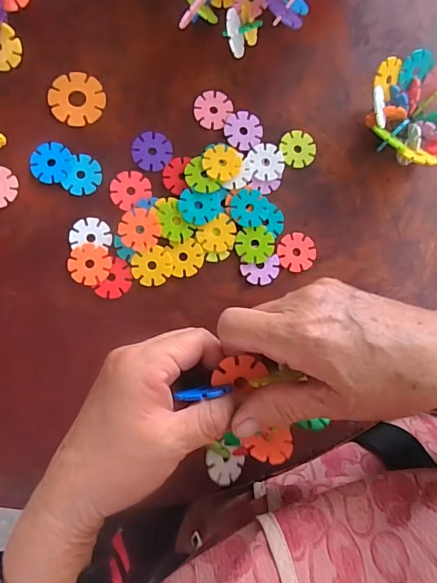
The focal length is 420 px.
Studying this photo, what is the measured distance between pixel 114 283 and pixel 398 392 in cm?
21.7

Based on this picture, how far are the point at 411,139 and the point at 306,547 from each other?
30.9 centimetres

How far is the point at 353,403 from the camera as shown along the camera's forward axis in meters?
0.201

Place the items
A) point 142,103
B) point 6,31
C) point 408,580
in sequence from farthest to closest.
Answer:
1. point 142,103
2. point 6,31
3. point 408,580

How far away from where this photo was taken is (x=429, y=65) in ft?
1.127

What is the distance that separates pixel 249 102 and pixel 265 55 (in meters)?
0.045

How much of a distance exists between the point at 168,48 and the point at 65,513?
34.1 cm

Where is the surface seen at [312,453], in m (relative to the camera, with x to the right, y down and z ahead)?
(0.074, 0.127, 0.334)

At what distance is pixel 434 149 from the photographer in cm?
34.1

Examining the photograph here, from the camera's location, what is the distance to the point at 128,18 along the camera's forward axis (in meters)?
0.349

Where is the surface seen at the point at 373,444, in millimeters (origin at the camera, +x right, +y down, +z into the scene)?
(121, 119, 330)

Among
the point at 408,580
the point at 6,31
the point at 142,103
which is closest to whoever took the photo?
the point at 408,580

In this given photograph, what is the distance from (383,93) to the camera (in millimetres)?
340

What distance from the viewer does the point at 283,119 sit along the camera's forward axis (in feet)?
1.177

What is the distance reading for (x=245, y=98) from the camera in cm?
35.5

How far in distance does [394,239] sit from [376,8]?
0.212m

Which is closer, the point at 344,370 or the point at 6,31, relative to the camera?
the point at 344,370

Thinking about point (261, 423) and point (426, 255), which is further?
point (426, 255)

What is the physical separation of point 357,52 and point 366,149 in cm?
9.1

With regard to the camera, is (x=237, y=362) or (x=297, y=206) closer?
(x=237, y=362)

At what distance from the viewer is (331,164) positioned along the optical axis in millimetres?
361

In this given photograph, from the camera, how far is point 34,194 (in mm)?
330

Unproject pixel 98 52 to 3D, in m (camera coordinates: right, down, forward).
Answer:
(-0.098, -0.195, 0.345)
